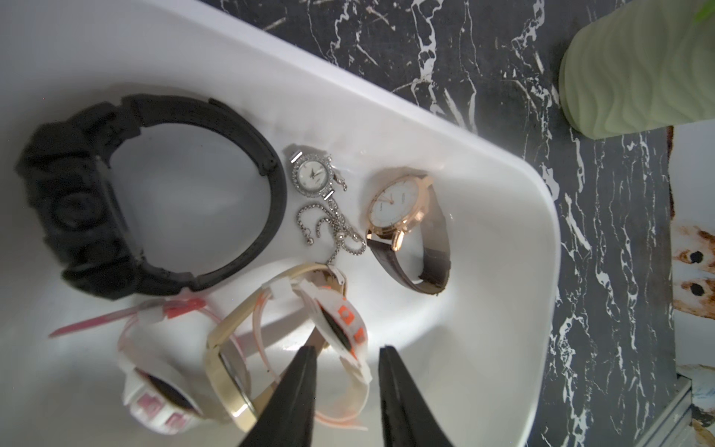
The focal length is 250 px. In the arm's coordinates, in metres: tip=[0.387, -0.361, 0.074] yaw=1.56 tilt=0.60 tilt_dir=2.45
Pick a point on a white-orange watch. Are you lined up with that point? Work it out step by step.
White-orange watch: pixel (340, 320)
Where the gripper would land if it went straight down: (336, 340)
Offset right in the picture ~ 0.003 m
Offset up in the picture ~ 0.008 m
Picture right, in the arm's axes = (cos(yaw), sin(yaw)) = (cos(1.56), sin(1.56)) = (0.011, 1.000)
Picture up, in the arm's axes = (-sin(yaw), cos(yaw)) = (-1.000, 0.011)
Move = offset right * picture right + offset up * picture up = 0.003 * (0.011, 1.000) + 0.008 * (-1.000, 0.011) = (-0.008, 0.003) m
Goal = tip + move = (0.387, -0.361) + (-0.008, 0.003) = (0.379, -0.358) m
Length of the move = sqrt((-0.008)**2 + 0.003**2) = 0.009 m
Lined up (within 0.02 m)? 0.009 < 0.02, so yes
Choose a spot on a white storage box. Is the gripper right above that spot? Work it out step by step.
White storage box: pixel (502, 162)
Where the gripper would land if it went straight down: (336, 340)
Offset right in the picture ~ 0.077 m
Offset up in the picture ~ 0.075 m
Picture right, in the arm's axes = (cos(yaw), sin(yaw)) = (cos(1.56), sin(1.56)) = (0.011, 1.000)
Picture up, in the arm's axes = (-sin(yaw), cos(yaw)) = (-1.000, 0.011)
Move = offset right * picture right + offset up * picture up = 0.077 * (0.011, 1.000) + 0.075 * (-1.000, 0.011) = (-0.074, 0.078) m
Goal = tip + move = (0.387, -0.361) + (-0.074, 0.078) = (0.313, -0.283) m
Length of the move = sqrt((-0.074)**2 + 0.078**2) = 0.108 m
Lined up (within 0.02 m)? 0.108 >= 0.02, so no
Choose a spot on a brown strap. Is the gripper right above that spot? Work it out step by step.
Brown strap: pixel (437, 264)
Where the gripper would land if it went straight down: (336, 340)
Offset right in the picture ~ 0.083 m
Offset up in the picture ~ 0.021 m
Picture right, in the arm's axes = (cos(yaw), sin(yaw)) = (cos(1.56), sin(1.56)) = (0.011, 1.000)
Picture up, in the arm's axes = (-sin(yaw), cos(yaw)) = (-1.000, 0.011)
Move = offset right * picture right + offset up * picture up = 0.083 * (0.011, 1.000) + 0.021 * (-1.000, 0.011) = (-0.020, 0.083) m
Goal = tip + move = (0.387, -0.361) + (-0.020, 0.083) = (0.367, -0.278) m
Length of the move = sqrt((-0.020)**2 + 0.083**2) = 0.085 m
Lined up (within 0.02 m)? 0.085 >= 0.02, so no
